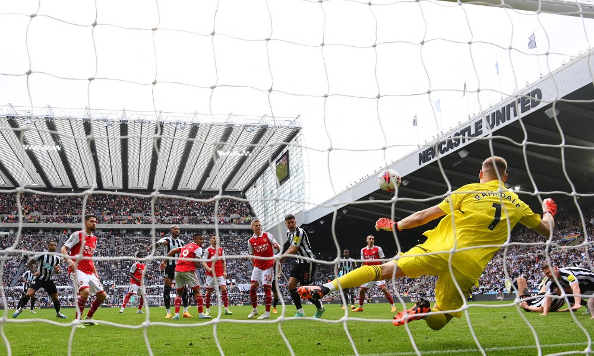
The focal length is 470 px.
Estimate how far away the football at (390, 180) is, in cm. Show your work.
Endpoints: (377, 180), (401, 180)
Actual span ≈ 23.6 cm
Span in the image = 401 - 377 = 24 px
Distance = focal length · actual span / span in the image = 470 · 23.6 / 24 = 462.2 cm
